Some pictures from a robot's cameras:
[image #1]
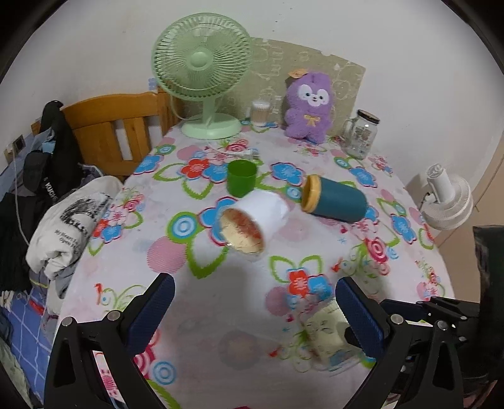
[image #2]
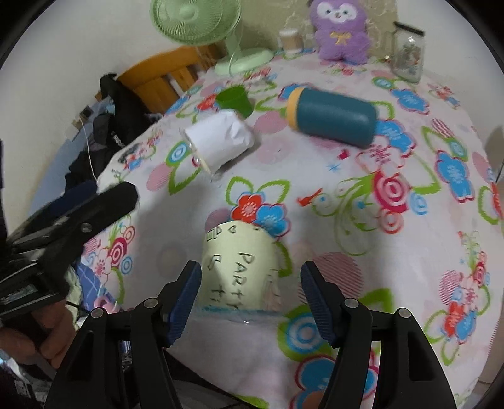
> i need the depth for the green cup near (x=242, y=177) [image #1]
Approximately 294 millimeters.
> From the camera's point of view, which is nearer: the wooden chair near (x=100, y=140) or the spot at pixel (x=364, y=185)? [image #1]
The spot at pixel (x=364, y=185).
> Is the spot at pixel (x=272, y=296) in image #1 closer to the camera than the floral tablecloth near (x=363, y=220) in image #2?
No.
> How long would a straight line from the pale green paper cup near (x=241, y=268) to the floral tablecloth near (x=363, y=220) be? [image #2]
Approximately 130 millimeters.
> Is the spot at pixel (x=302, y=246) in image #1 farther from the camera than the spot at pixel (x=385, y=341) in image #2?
Yes.
